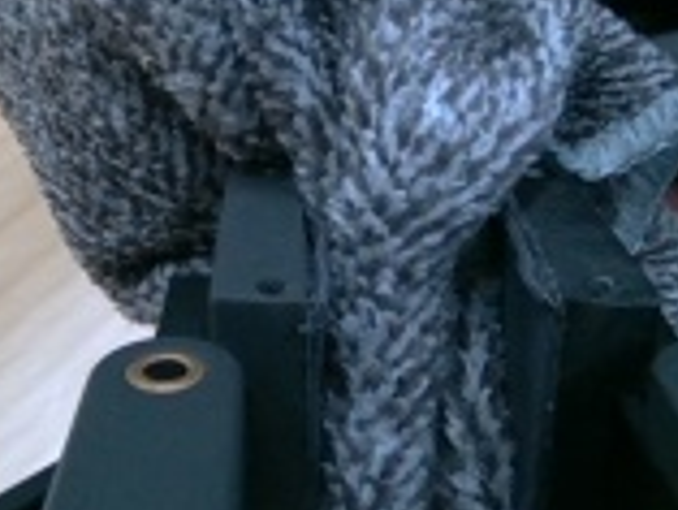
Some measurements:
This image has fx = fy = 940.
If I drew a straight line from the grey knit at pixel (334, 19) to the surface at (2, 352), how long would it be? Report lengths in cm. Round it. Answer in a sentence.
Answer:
A string stretched from the grey knit at pixel (334, 19) to the surface at (2, 352) would measure 15 cm.
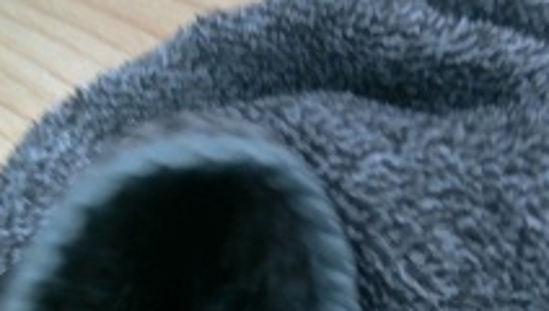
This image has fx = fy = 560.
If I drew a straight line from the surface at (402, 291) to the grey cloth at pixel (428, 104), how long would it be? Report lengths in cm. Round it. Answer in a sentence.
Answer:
A string stretched from the surface at (402, 291) to the grey cloth at pixel (428, 104) would measure 3 cm.
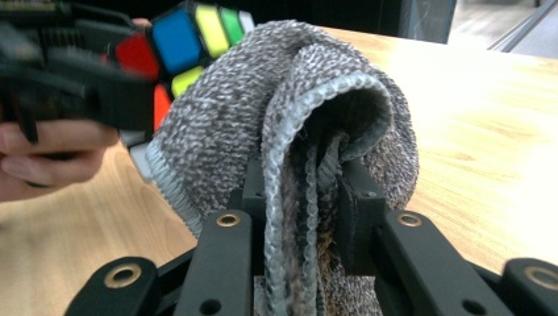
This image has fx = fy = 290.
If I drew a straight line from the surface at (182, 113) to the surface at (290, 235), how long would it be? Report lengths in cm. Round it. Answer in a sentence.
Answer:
A string stretched from the surface at (182, 113) to the surface at (290, 235) would measure 5 cm.
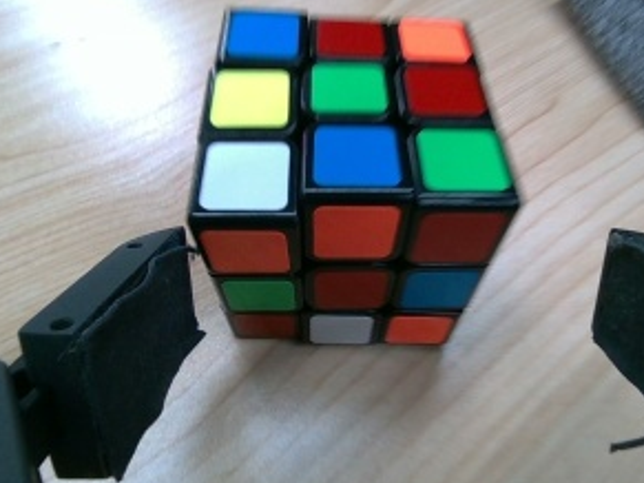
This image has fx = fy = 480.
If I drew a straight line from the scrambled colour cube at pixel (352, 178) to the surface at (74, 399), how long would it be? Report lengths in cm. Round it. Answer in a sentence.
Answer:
A string stretched from the scrambled colour cube at pixel (352, 178) to the surface at (74, 399) would measure 5 cm.
